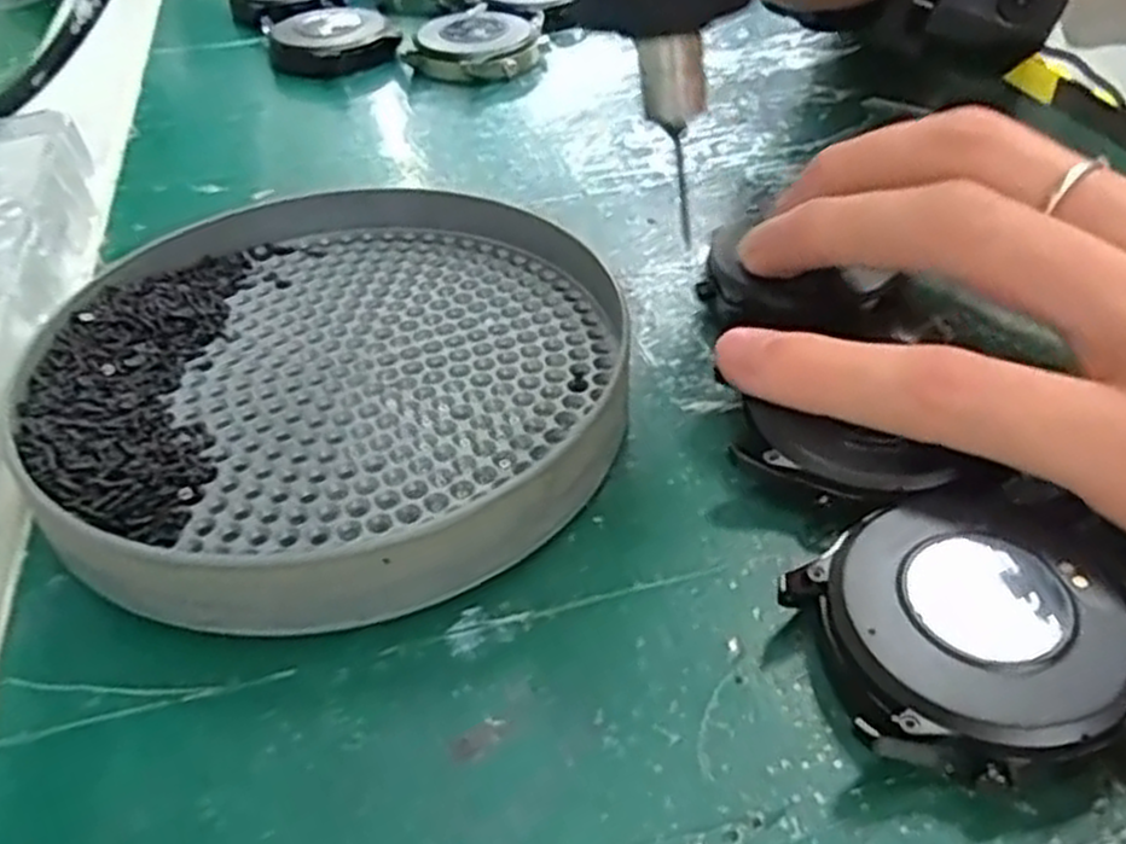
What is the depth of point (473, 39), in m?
0.34
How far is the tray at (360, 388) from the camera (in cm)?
19.1
